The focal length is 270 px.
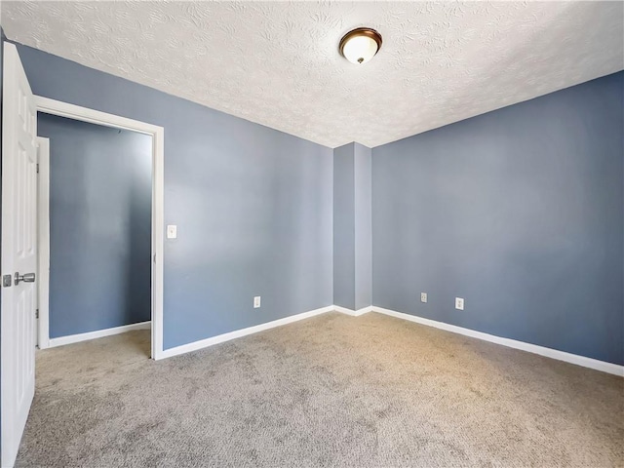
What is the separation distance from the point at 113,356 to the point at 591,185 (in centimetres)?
436

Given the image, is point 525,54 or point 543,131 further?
point 543,131

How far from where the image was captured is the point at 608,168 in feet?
7.18

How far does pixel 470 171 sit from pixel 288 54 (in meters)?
2.26

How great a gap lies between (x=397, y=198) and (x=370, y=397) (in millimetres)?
2498

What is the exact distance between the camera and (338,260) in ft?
12.7

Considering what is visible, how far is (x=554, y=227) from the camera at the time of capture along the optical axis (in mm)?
2434

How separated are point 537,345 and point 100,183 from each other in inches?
185

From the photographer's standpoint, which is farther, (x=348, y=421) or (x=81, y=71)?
(x=81, y=71)

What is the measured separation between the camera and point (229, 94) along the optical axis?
243cm

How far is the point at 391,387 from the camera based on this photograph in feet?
6.42

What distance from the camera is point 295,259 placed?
11.4ft

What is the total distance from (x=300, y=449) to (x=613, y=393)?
219cm

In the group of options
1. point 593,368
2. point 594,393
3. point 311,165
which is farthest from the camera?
point 311,165

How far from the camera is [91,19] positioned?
1.60 meters

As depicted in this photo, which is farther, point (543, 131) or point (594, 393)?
point (543, 131)

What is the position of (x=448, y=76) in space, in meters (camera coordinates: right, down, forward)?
(1.08, -1.24, 2.15)

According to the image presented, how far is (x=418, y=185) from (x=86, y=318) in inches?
159

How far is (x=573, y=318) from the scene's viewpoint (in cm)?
234

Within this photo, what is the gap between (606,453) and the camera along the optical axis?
137 cm

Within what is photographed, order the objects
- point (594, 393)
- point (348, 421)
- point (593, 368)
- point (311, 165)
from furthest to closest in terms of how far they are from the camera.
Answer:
1. point (311, 165)
2. point (593, 368)
3. point (594, 393)
4. point (348, 421)

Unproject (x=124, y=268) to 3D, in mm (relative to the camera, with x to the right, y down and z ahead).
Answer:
(-2169, 400, 3148)

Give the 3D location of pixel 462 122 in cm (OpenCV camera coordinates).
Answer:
(167, -124, 302)
